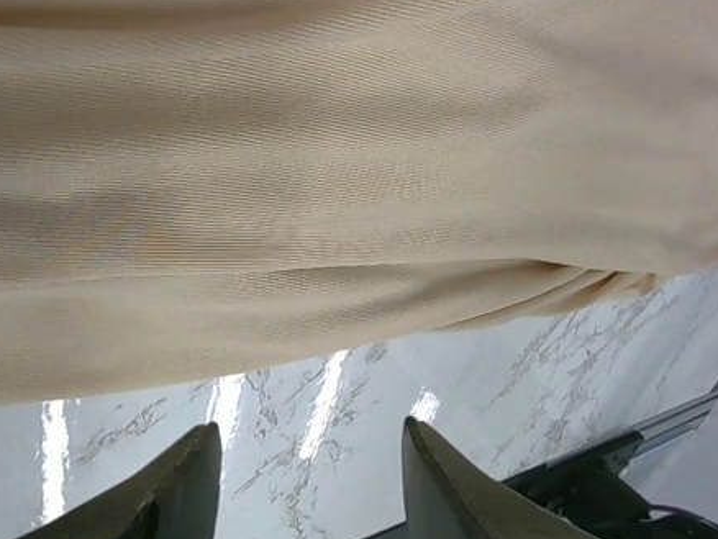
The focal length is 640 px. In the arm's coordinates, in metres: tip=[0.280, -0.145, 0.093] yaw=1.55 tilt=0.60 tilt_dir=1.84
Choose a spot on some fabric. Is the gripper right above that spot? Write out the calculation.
Fabric: at (87, 174)
Going straight down, the gripper lands at: (168, 271)
Offset right in the picture ≈ -0.020 m
Offset up in the picture ≈ 0.043 m
Picture right, in the arm's axes = (cos(yaw), sin(yaw)) = (cos(1.55), sin(1.55)) = (0.021, 1.000)
Picture up, in the arm's axes = (-sin(yaw), cos(yaw)) = (-1.000, 0.021)
Move = offset right × picture right + offset up × picture up = -0.020 × (0.021, 1.000) + 0.043 × (-1.000, 0.021) = (-0.043, -0.019) m
Goal = tip + move = (0.280, -0.145) + (-0.043, -0.019) = (0.237, -0.164) m
Length of the move = √((-0.043)² + (-0.019)²) = 0.047 m
Lined up (within 0.02 m)? 0.047 ≥ 0.02, so no
